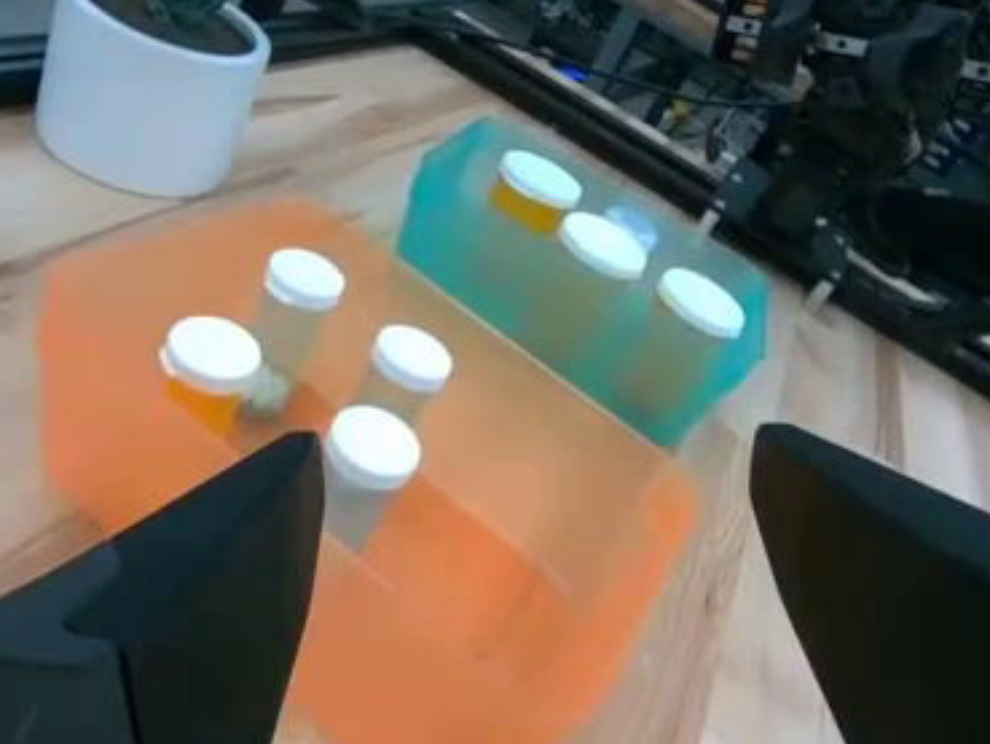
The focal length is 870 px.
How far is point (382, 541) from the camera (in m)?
0.30
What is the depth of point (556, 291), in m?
0.41
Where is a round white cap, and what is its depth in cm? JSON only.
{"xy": [371, 439], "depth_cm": 24.3}
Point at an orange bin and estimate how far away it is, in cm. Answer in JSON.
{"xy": [478, 616], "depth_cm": 29.6}
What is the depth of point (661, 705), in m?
0.30
